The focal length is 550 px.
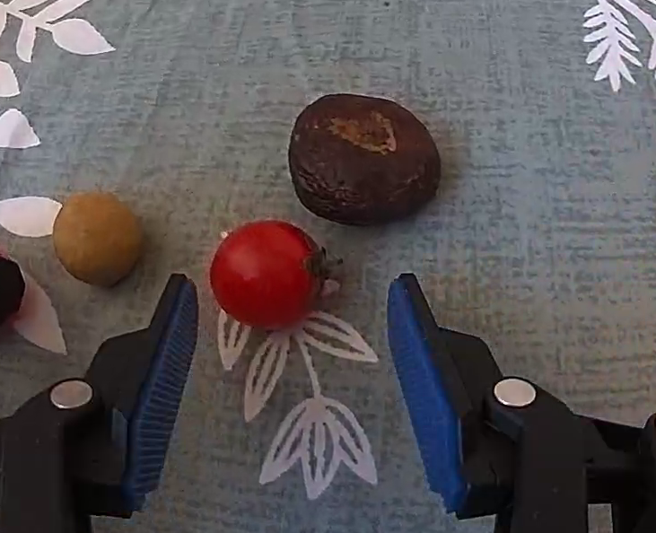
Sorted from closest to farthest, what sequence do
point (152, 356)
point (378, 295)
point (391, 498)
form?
point (152, 356) < point (391, 498) < point (378, 295)

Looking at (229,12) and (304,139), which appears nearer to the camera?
(304,139)

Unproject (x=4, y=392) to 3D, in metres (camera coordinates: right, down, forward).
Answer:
(-0.094, 0.042, 0.142)

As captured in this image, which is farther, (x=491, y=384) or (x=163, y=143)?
(x=163, y=143)

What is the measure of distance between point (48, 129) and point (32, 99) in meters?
0.021

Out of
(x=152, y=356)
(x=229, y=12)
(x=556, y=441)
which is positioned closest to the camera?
(x=556, y=441)

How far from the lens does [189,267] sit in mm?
153

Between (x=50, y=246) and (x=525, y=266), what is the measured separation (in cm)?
14.2

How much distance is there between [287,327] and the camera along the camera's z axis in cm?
14.3

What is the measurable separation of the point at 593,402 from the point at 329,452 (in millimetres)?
65

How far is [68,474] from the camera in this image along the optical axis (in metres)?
0.066

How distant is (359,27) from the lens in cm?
18.3

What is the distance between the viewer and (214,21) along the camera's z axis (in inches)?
7.67

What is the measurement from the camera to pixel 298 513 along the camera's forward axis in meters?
0.123

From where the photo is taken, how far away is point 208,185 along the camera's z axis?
16.4cm

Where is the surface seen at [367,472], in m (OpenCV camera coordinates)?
(0.010, 0.050, 0.126)

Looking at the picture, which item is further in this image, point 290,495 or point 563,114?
point 563,114

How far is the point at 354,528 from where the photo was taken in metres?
0.120

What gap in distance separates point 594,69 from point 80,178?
7.02 inches

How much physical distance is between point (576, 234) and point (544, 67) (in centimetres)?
6.1

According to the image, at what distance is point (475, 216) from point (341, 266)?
0.039 metres

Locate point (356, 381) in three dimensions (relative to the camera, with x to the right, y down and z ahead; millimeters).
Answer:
(7, 29, 135)

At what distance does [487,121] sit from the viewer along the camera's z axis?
0.526 ft
